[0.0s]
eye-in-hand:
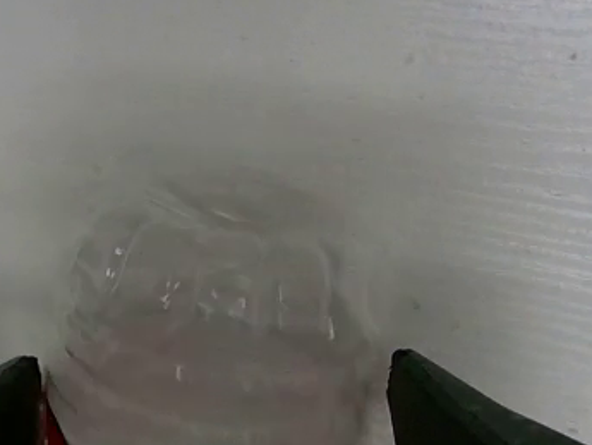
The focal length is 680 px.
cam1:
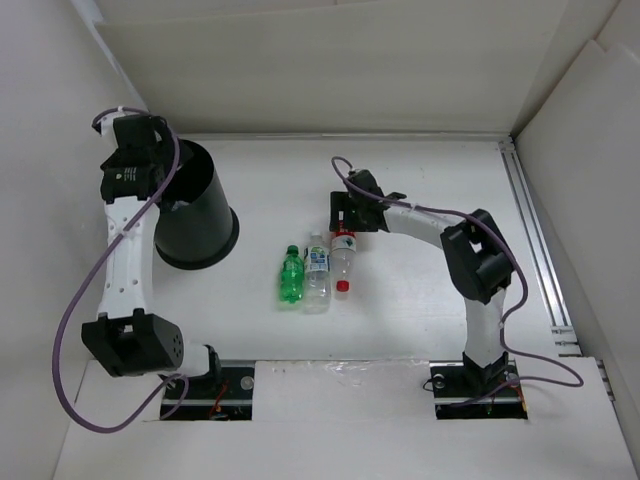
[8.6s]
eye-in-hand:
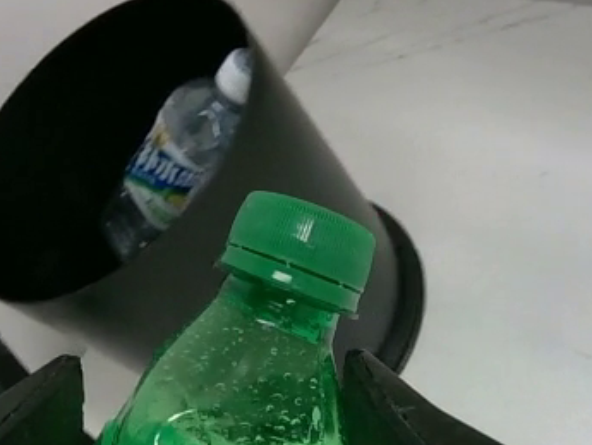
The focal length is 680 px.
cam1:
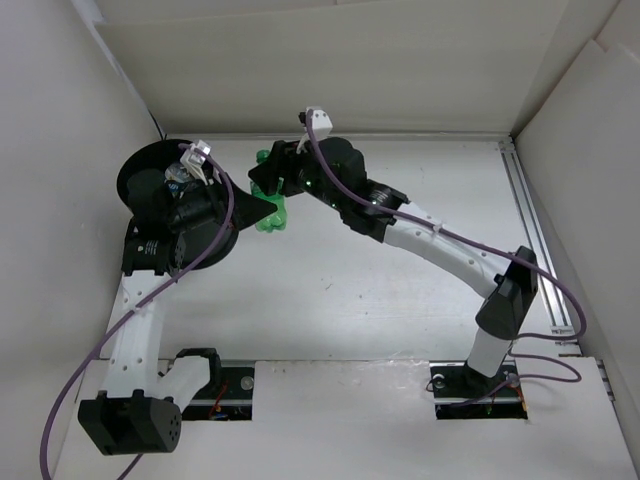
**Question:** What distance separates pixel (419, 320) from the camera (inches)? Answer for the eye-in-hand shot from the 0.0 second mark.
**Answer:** 6.1 in

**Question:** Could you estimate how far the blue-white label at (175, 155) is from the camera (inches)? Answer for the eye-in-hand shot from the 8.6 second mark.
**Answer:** 16.6 in

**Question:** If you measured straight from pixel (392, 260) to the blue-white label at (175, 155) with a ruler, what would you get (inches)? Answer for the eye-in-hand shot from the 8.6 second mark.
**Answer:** 7.1 in

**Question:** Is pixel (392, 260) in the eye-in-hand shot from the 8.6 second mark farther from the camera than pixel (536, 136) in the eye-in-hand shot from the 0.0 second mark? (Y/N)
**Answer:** Y

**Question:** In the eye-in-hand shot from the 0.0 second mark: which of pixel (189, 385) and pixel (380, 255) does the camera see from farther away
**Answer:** Pixel (380, 255)

